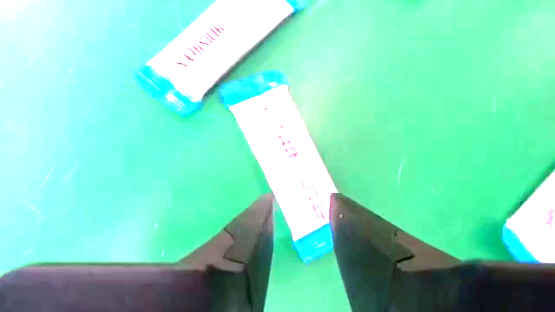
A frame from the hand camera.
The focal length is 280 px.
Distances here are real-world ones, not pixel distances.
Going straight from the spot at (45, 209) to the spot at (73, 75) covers seven centimetres.
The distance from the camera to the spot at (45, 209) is thirteen centimetres.
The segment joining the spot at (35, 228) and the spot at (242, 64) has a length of thirteen centimetres.
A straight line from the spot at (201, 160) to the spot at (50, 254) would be eight centimetres long.
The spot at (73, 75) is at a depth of fourteen centimetres.
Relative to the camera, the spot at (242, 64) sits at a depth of fifteen centimetres.
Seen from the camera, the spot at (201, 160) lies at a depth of fourteen centimetres.
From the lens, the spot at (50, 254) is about thirteen centimetres away.
